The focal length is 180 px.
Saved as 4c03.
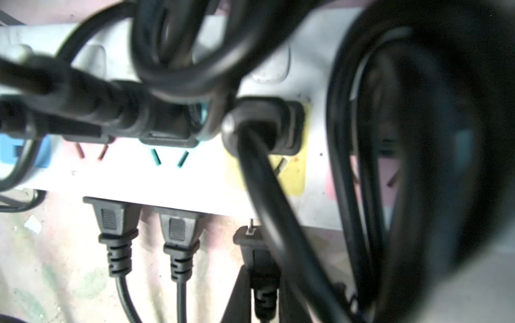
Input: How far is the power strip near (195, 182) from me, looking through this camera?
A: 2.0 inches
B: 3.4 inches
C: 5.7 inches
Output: B
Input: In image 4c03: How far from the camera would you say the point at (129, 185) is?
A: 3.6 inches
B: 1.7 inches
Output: A
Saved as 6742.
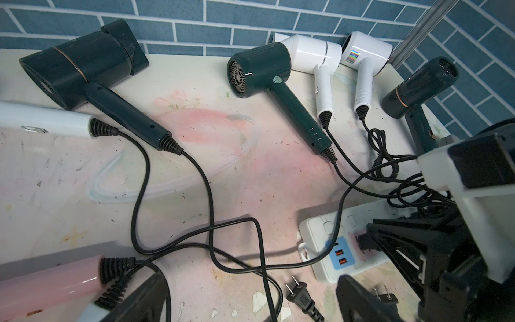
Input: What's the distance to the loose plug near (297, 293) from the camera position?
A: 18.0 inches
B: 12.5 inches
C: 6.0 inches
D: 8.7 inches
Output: D
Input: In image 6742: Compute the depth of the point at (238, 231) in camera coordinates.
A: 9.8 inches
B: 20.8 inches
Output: A
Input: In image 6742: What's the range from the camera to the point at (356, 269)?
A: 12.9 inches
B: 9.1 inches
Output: B
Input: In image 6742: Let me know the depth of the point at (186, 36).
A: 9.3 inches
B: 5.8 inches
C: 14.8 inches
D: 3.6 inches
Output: C
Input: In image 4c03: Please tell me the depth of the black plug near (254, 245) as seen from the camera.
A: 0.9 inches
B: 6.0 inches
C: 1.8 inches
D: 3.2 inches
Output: D
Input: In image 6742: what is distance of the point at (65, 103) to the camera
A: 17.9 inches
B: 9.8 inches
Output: B
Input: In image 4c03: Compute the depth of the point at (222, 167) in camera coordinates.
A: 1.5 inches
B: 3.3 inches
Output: B
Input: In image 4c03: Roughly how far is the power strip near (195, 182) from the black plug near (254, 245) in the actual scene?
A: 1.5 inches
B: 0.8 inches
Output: A
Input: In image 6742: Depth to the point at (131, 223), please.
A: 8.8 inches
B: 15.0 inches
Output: A
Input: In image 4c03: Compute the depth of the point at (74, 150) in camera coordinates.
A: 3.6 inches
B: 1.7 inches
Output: A
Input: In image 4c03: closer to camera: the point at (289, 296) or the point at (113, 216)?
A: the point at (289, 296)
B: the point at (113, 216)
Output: A
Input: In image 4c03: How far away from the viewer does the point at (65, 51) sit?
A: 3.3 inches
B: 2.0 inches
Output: A
